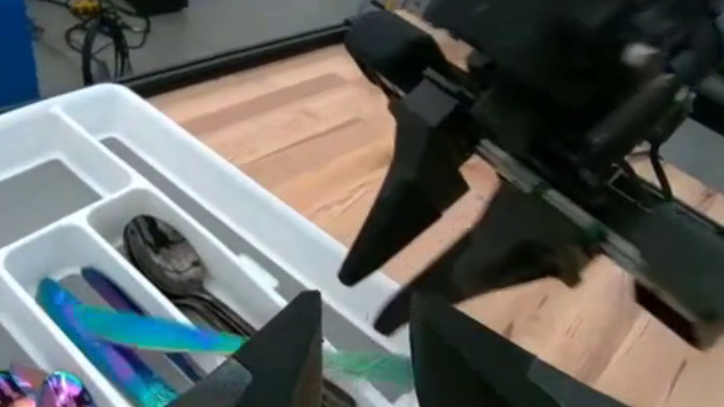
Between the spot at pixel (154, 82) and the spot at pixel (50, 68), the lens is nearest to the spot at pixel (154, 82).
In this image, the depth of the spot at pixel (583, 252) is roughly 18.1 centimeters.
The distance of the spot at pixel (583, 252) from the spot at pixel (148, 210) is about 31.5 centimeters.
